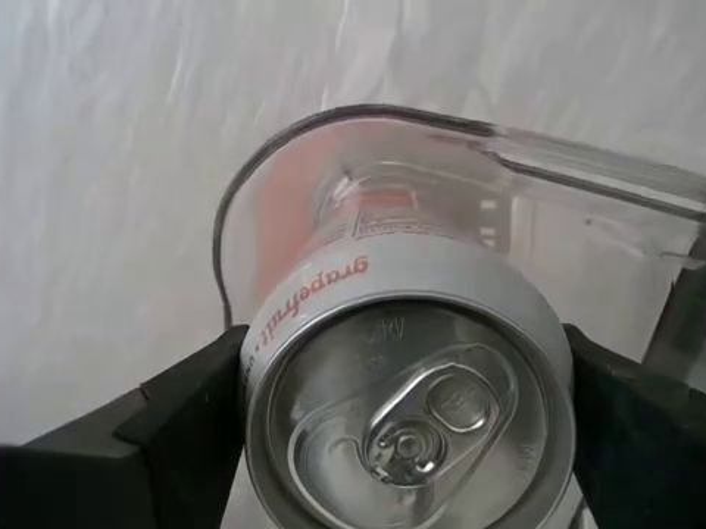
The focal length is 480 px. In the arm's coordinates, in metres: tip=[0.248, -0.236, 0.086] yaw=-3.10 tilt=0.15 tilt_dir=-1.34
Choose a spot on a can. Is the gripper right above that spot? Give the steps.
Can: pixel (409, 423)
Spot straight below the gripper: (406, 352)
Gap right in the image ≈ -0.001 m
Gap up in the image ≈ -0.002 m
Image right, in the arm's axes = (cos(yaw), sin(yaw)) = (cos(-3.10), sin(-3.10)) = (-0.999, -0.042)
Image up, in the arm's axes = (-sin(yaw), cos(yaw)) = (0.042, -0.999)
Move = gap right · image right + gap up · image up = -0.001 · (-0.999, -0.042) + (-0.002) · (0.042, -0.999) = (0.001, 0.002) m
Target = tip + move = (0.248, -0.236) + (0.001, 0.002) = (0.249, -0.234) m
Length of the move = √(0.001² + 0.002²) = 0.002 m
Lined up (within 0.02 m)? 0.002 < 0.02, so yes
